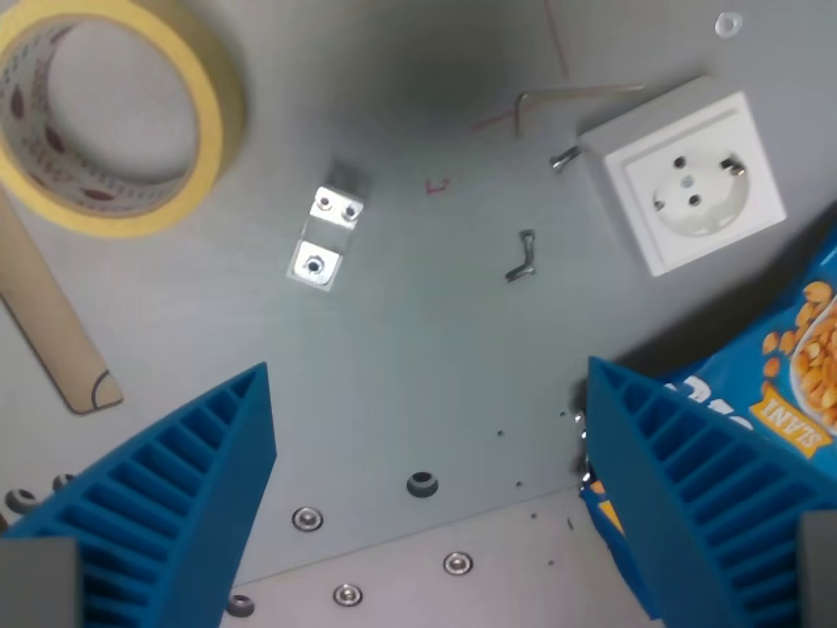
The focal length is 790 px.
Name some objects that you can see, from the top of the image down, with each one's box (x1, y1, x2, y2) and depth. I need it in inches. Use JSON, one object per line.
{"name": "yellow masking tape roll", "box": [0, 0, 246, 238], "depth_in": 13.4}
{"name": "white plastic washer", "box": [715, 12, 744, 39], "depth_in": 14.1}
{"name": "white power socket", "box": [581, 77, 786, 276], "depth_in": 13.8}
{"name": "small metal bracket", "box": [288, 186, 365, 292], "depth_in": 14.6}
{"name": "blue peanut snack bag", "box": [663, 233, 837, 476], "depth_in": 15.3}
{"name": "small metal screw", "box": [305, 256, 324, 275], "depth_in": 14.8}
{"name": "small metal screw", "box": [292, 506, 323, 532], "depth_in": 18.5}
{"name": "small metal screw", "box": [443, 552, 473, 576], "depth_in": 19.0}
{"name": "small metal screw", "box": [332, 584, 362, 607], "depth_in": 19.3}
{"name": "small metal screw", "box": [226, 594, 255, 619], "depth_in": 19.4}

